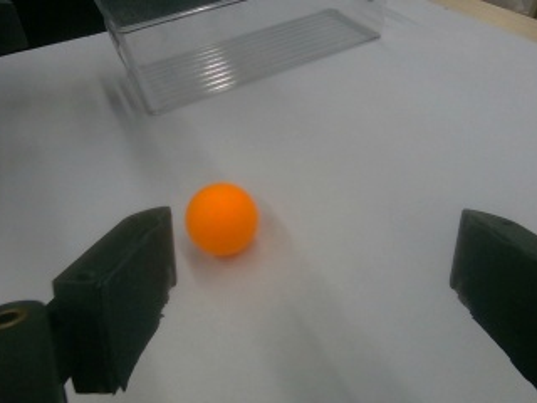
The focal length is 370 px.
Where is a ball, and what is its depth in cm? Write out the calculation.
Pixel: (222, 219)
Edge pixels: (185, 220), (259, 220)
Size in pixels = 259 − 185 = 74 px
Actual size ≈ 3.9 cm
Distance = focal length × actual size / size in pixels = 370 × 3.9 / 74 = 19.5 cm
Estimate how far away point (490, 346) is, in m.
0.17
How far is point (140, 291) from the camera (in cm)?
6.1
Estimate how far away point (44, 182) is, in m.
0.27
